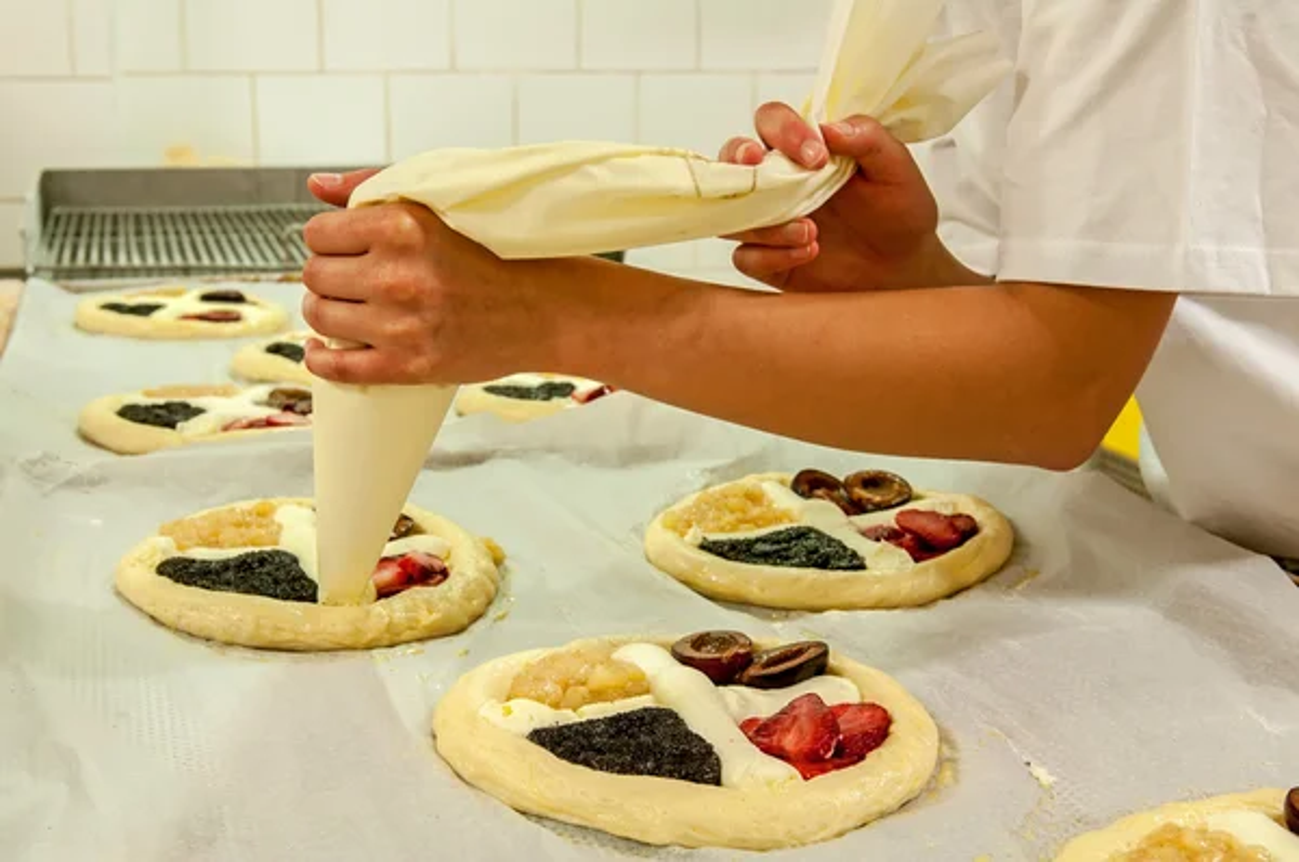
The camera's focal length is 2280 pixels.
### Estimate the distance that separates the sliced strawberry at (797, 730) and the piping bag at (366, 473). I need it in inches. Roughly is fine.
7in

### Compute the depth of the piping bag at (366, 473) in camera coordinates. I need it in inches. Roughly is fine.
32in

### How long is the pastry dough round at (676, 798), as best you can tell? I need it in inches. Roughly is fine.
6in

